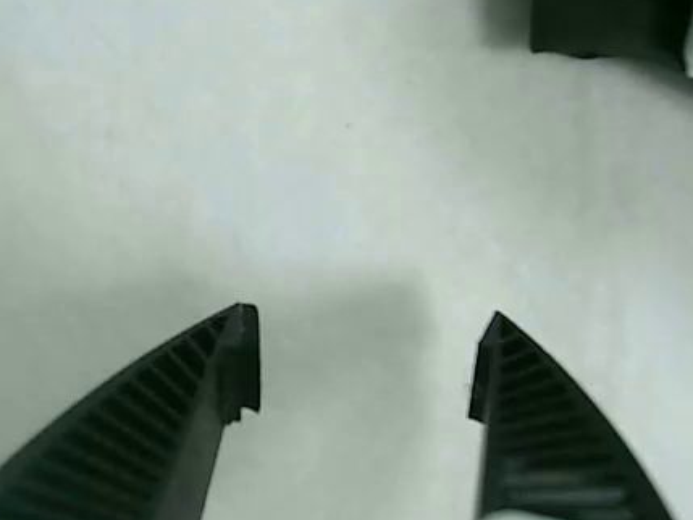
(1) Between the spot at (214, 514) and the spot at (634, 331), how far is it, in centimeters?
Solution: 8.6cm
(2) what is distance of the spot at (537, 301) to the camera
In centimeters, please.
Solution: 14.2cm
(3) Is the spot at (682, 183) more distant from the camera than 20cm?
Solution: No
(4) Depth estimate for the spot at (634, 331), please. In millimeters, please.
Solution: 144mm
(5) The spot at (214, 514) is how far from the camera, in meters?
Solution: 0.132m
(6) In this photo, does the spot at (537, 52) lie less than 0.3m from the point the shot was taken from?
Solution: Yes
